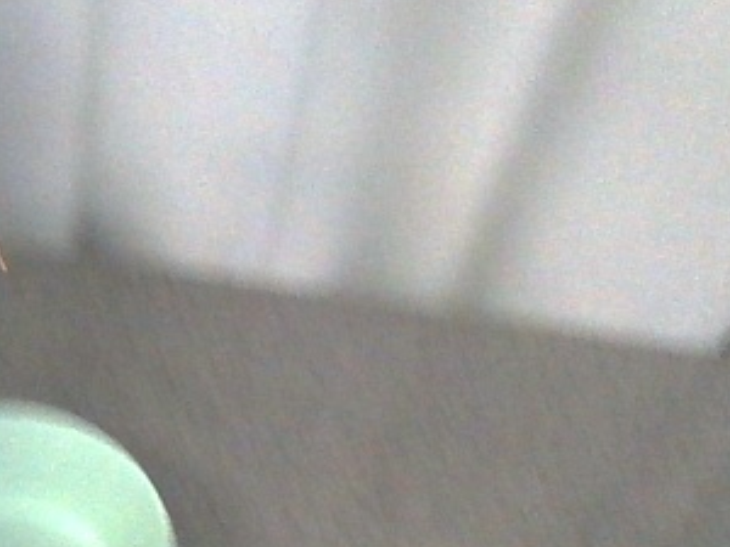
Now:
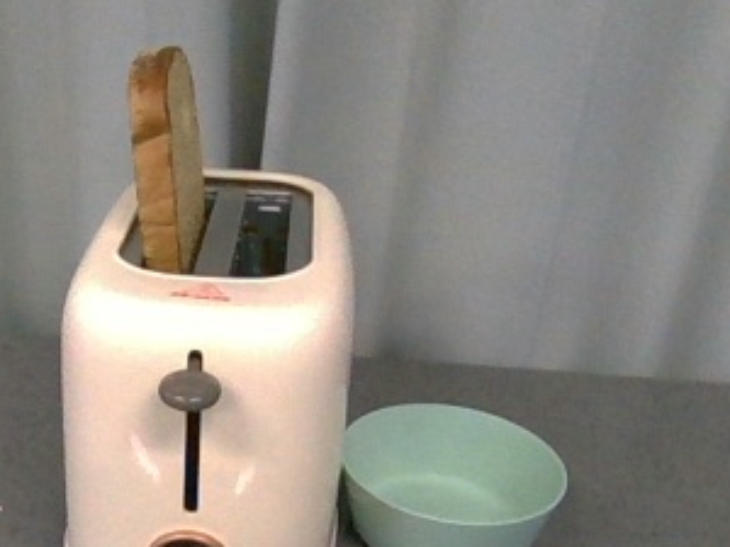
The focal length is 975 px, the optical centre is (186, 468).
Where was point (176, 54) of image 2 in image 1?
out of view
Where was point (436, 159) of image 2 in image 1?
out of view
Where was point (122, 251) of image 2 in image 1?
out of view
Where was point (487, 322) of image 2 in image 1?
[209, 213]
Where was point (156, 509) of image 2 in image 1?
out of view
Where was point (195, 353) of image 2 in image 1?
out of view
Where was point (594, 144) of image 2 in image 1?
out of view
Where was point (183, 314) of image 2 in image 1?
out of view
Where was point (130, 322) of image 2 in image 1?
out of view
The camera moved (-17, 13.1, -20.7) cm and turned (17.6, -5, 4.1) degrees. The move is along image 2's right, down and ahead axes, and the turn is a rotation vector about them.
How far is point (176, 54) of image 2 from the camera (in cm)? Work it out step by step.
Match in image 1: out of view, so can't triangulate
Depth ≈ 44.2 cm
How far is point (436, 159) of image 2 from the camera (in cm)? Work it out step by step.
Match in image 1: out of view, so can't triangulate
Depth ≈ 65.3 cm
